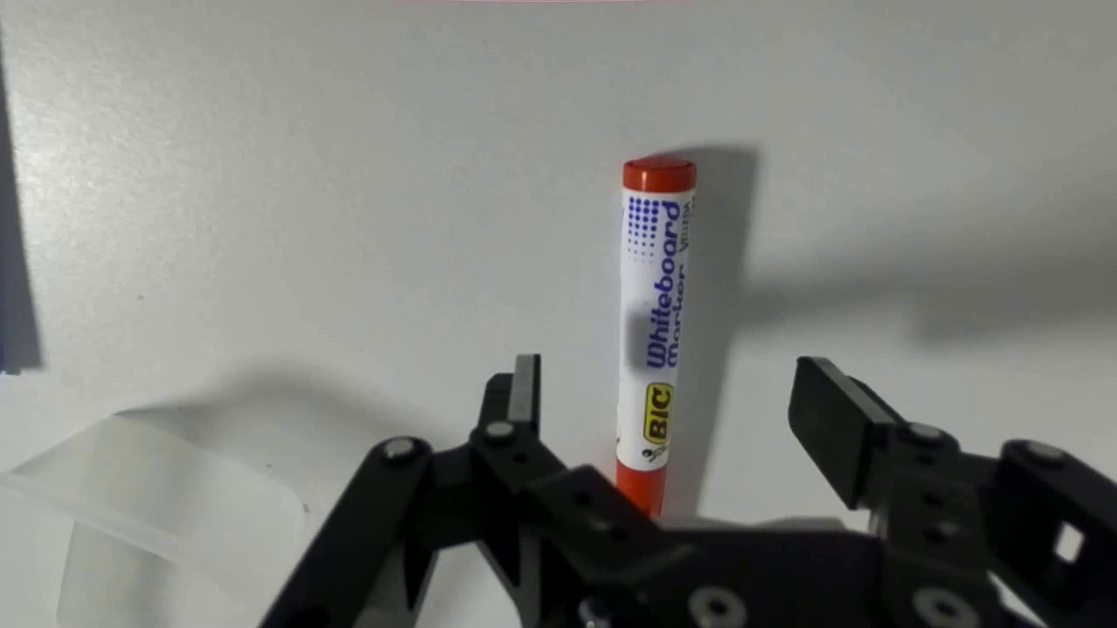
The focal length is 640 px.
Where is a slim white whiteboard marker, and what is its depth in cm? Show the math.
Location: (654, 331)
Opposite edges: (621, 335), (681, 337)
Apparent span = √((681 − 621)² + (337 − 335)²) = 60 px
Physical span ≈ 1.9 cm
Distance from the camera = focal length × physical span ÷ apparent span = 640 × 1.9 ÷ 60 = 20.3 cm
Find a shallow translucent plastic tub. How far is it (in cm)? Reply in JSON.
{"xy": [114, 523], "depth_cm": 25.8}
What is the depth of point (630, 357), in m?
0.198
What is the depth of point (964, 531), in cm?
9.3
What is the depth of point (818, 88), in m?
0.178
